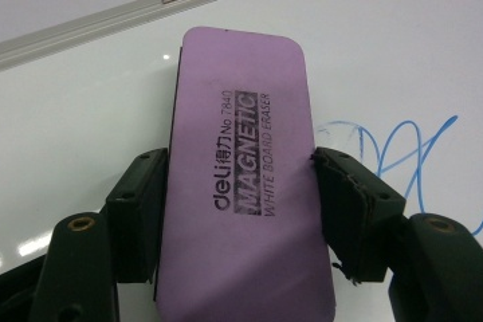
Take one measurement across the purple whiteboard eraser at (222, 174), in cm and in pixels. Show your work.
Real span ≈ 4.5 cm
Endpoints: (169, 174), (314, 174)
Span in the image = 314 - 169 = 145 px
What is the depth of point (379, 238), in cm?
6.8
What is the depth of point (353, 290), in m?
0.11
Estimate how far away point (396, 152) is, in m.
0.14
